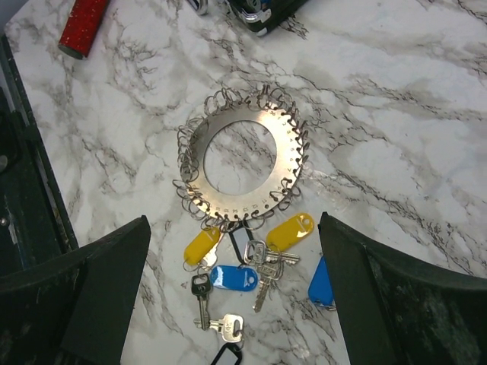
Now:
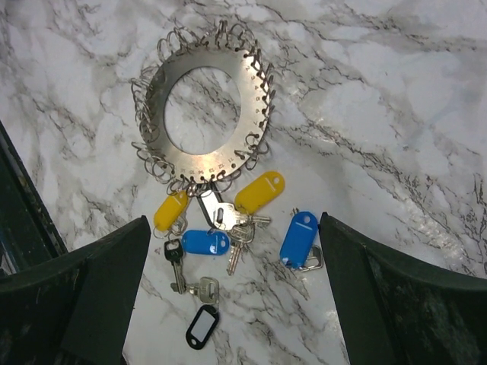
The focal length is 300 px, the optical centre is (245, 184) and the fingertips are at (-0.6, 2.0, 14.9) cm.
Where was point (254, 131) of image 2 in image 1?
[288, 176]
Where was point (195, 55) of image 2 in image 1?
[237, 111]
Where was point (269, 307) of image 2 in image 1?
[295, 347]
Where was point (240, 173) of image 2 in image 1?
[272, 214]
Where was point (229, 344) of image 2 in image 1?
out of view
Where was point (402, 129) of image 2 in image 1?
[423, 181]
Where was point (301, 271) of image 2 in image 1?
[328, 309]
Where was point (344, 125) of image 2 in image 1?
[369, 175]
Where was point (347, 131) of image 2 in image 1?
[372, 180]
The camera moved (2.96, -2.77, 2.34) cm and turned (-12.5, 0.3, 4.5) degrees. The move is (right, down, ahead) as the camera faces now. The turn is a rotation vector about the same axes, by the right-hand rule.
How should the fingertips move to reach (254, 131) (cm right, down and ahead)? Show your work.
In image 1: (288, 176)
Lens distortion: small
Without the rotation = (288, 176) rotated by (12.5, -0.3, -4.5) degrees = (284, 106)
Shift in x = 284 - 254 = 30 px
Pixels from centre = 284 - 245 = 39 px
Depth = (focal length · move right - pixels from centre · move ahead) / shift = (300 · 2.96 - 39 · 2.34) / 30 = (888 - 91.26) / 30 = 796.74 / 30 = 26.6 cm
Right of the camera = (x - centre x) · depth / focal length = (254 - 245) · 26.6 / 300 = 0.8 cm
Down from the camera = (y - centre y) · depth / focal length = (131 - 184) · 26.6 / 300 = -4.7 cm
Offset = (right, down, depth) - fingertips = (0.8, -4.7, 26.6) - (-0.6, 2.0, 14.9) = (1.4, -6.7, 11.7) cm
Would the fingertips close on that exact spot? no
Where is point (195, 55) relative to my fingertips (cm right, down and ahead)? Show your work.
In image 1: (237, 111)
Lens distortion: small
Without the rotation = (237, 111) rotated by (12.5, -0.3, -4.5) degrees = (226, 38)
Shift in x = 226 - 195 = 31 px
Pixels from centre = 226 - 245 = -19 px
Depth = (focal length · move right - pixels from centre · move ahead) / shift = (300 · 2.96 - (-19) · 2.34) / 31 = (888 - (-44.46)) / 31 = 932.46 / 31 = 30.1 cm
Right of the camera ≈ -5.1 cm
Down from the camera ≈ -13.1 cm
Offset = (right, down, depth) - fingertips = (-5.1, -13.1, 30.1) - (-0.6, 2.0, 14.9) = (-4.5, -15.1, 15.2) cm
Would the fingertips close on that exact spot? no
